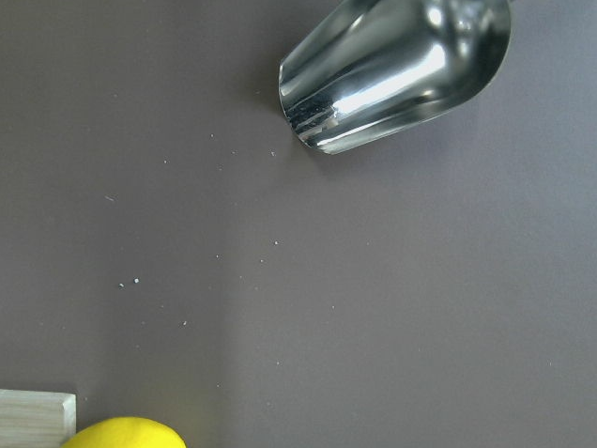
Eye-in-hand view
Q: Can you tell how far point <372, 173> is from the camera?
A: Roughly 30.7 centimeters.
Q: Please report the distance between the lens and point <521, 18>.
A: Roughly 30.0 centimeters.
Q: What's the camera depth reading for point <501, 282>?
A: Roughly 31.3 centimeters.
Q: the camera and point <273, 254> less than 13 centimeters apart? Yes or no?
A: No.
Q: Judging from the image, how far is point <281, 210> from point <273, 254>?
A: Roughly 3.1 centimeters.
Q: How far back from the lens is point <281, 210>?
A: Roughly 30.9 centimeters.
